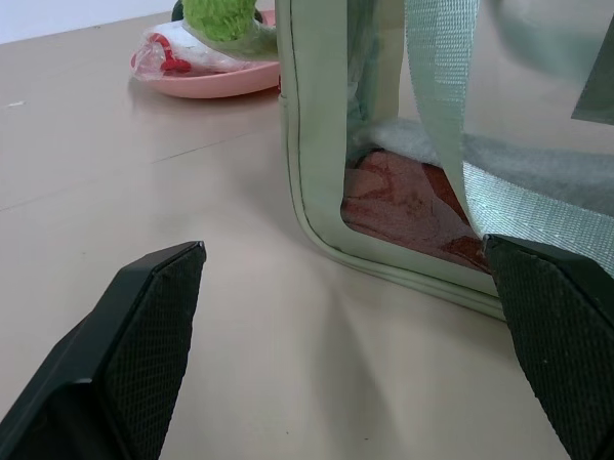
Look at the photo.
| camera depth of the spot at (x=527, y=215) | 11.5 centimetres |
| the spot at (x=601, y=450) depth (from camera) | 6.1 centimetres |
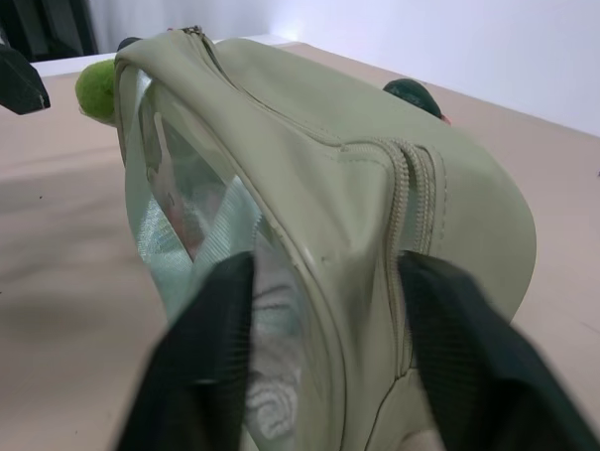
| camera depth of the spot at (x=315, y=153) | 11.8 centimetres |
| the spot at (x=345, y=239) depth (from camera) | 9.4 centimetres |
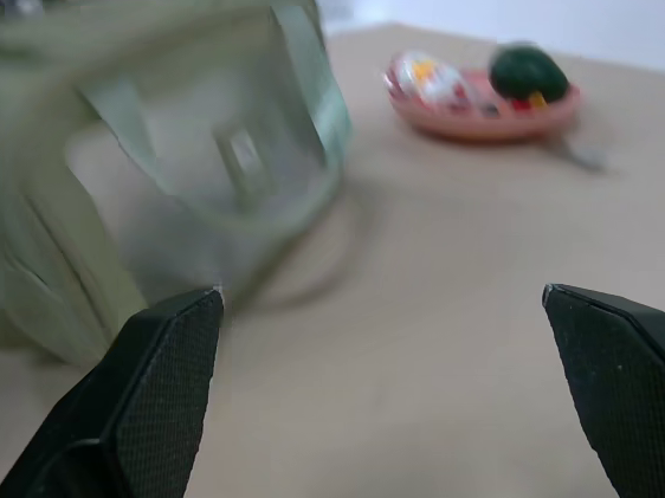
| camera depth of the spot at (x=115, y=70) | 18.4 centimetres |
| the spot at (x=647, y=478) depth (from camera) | 6.8 centimetres |
